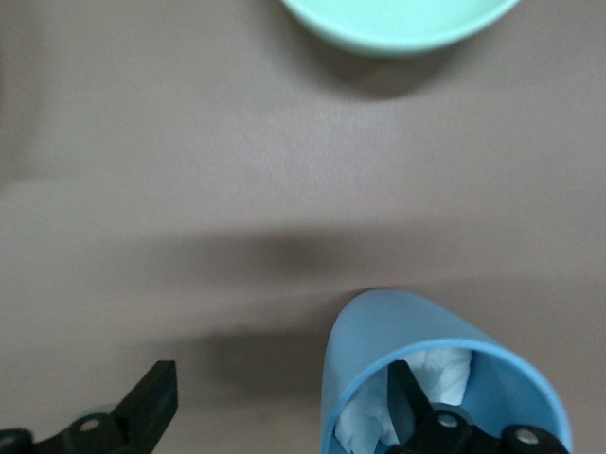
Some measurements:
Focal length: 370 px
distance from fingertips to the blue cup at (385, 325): 50 mm
